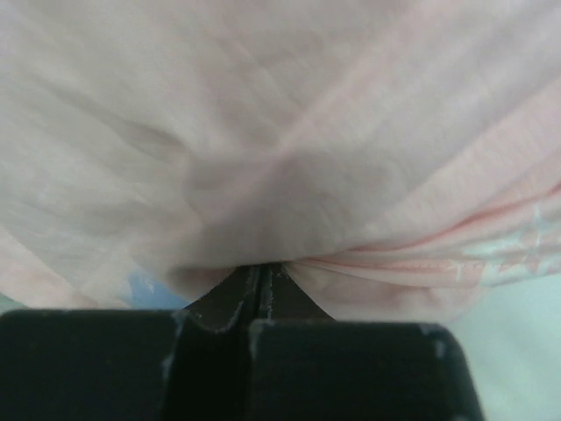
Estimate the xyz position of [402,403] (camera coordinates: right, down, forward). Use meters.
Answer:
(0.011, 0.016, 0.029)

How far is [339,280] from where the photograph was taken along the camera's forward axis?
15.0 cm

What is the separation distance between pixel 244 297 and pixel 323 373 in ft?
0.20

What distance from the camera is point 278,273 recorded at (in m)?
0.11

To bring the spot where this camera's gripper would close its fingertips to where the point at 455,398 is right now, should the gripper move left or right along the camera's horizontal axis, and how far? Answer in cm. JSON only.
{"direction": "right", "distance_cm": 2.1}

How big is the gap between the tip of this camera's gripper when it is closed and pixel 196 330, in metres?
0.11

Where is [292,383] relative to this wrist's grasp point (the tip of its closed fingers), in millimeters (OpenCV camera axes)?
(7, -3, -119)

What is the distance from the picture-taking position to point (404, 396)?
29 millimetres

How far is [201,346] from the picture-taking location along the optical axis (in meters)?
0.04

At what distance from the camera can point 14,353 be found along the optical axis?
32 mm

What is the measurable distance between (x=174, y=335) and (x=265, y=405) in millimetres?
12

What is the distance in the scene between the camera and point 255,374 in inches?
1.18

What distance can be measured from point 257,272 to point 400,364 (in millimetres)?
82

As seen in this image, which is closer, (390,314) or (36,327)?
(36,327)

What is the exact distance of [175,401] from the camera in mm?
36

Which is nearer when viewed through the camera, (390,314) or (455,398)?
(455,398)

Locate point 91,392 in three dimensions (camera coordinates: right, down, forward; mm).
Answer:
(-16, 16, 29)

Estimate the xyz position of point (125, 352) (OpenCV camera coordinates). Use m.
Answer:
(-0.014, 0.013, 0.032)

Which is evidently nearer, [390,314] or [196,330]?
[196,330]

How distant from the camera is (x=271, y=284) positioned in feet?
0.32

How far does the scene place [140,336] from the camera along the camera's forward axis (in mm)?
32

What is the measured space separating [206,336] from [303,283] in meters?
0.11
